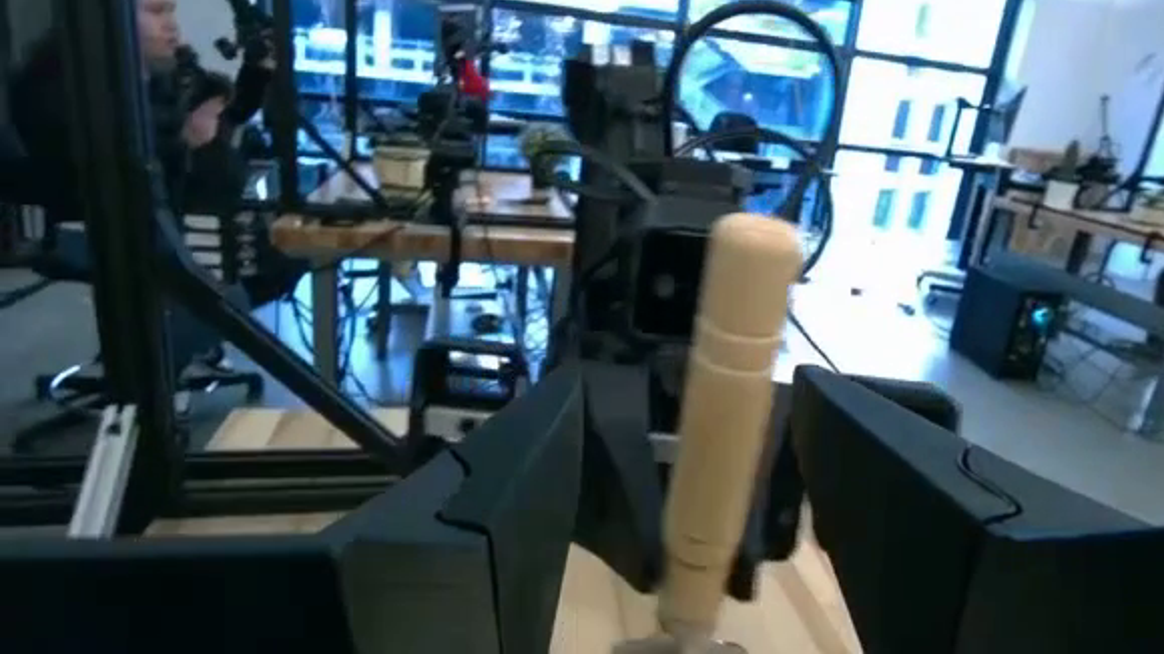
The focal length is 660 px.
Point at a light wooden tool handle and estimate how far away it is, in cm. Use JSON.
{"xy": [755, 255], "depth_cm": 10.9}
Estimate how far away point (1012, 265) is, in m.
3.41
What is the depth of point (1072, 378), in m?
3.23
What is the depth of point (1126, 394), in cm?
305.6
